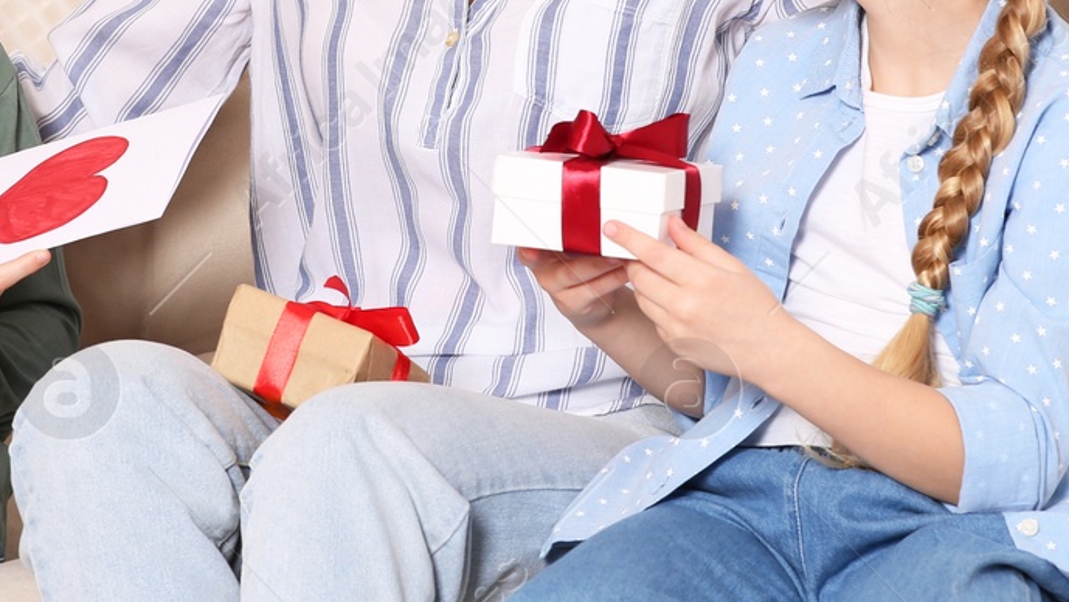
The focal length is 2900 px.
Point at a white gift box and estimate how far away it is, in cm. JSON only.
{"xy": [615, 186], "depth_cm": 150.2}
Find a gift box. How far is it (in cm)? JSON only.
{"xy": [599, 186], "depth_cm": 150.7}
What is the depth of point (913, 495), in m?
1.518
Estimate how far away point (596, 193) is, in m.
1.510
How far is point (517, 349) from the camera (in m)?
1.729
